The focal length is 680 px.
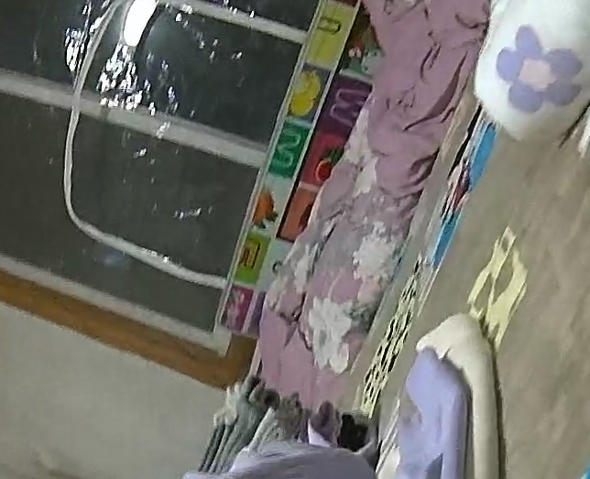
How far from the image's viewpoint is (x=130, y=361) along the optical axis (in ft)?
7.382

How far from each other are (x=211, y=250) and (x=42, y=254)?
2.064ft

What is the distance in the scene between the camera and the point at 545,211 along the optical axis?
36.5 centimetres

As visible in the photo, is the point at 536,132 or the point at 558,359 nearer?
the point at 558,359

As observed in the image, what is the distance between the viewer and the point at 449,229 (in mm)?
784

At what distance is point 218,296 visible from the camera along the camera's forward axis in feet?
6.959

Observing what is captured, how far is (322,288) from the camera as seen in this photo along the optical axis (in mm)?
1666

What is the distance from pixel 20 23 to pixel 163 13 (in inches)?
20.49

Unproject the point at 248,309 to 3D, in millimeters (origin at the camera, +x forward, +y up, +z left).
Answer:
(2058, -208, 140)

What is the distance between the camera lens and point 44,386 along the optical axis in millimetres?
2379

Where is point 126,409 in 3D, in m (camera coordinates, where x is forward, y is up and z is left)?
(2.320, -0.585, 0.601)

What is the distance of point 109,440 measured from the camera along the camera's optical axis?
94.22 inches

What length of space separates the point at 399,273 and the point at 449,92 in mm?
406

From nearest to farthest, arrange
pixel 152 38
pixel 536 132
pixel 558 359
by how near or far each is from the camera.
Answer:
pixel 558 359 < pixel 536 132 < pixel 152 38

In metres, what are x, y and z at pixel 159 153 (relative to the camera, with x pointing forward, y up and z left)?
(2.010, 0.263, 0.401)

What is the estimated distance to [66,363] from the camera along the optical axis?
7.608 feet

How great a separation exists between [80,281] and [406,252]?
1355mm

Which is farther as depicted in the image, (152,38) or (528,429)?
(152,38)

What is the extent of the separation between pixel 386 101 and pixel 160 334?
1120 millimetres

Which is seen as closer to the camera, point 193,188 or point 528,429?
point 528,429

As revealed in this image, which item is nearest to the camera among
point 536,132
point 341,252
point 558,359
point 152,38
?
point 558,359

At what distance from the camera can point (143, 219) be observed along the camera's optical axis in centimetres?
208.5

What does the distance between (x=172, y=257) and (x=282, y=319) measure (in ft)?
1.501
